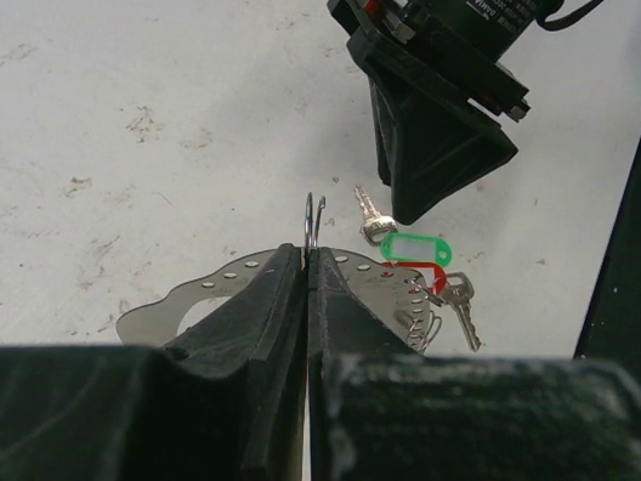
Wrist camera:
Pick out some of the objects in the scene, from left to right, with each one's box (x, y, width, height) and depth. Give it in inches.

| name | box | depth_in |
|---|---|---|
| red key tag | [384, 261, 64, 34] | 13.8 |
| silver key | [438, 272, 44, 80] | 13.7 |

